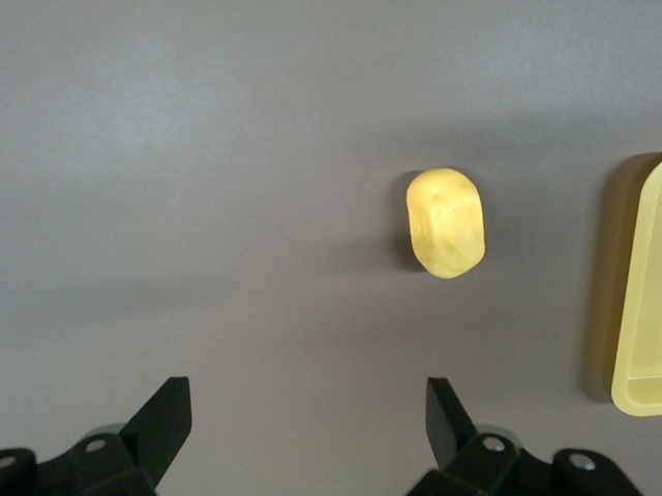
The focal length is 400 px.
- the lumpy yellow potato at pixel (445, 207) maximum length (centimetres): 8.3
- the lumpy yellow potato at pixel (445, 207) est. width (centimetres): 5.4
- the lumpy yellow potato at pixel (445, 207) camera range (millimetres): 291
